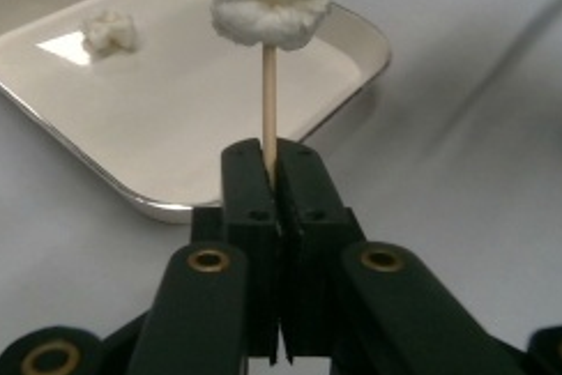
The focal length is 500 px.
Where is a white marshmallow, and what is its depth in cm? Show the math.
Pixel: (107, 31)
Opposite edges: (84, 31), (134, 31)
Span in the image = 134 - 84 = 50 px
True span ≈ 2.2 cm
Distance = focal length * true span / span in the image = 500 * 2.2 / 50 = 22.0 cm
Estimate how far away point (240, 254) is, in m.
0.070
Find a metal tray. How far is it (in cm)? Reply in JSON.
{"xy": [143, 109], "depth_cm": 20.4}
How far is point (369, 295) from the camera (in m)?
0.059
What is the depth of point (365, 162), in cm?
20.0
